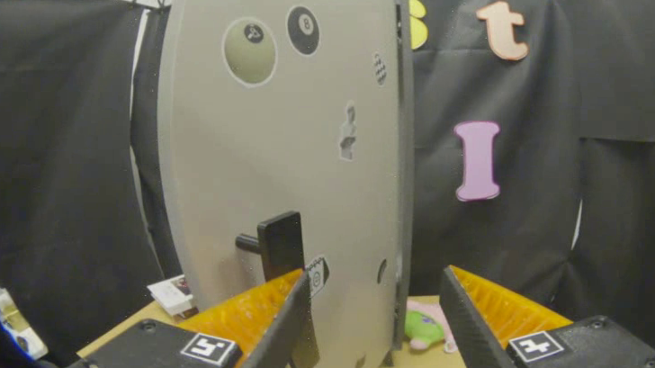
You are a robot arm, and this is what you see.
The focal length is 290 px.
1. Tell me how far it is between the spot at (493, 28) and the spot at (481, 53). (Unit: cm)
13.4
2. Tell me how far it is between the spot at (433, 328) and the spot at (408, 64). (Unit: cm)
71.3
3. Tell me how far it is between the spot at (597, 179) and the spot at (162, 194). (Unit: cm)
161.9
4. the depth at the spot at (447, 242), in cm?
98.7
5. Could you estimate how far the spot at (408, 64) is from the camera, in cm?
39.7
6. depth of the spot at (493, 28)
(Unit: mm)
765
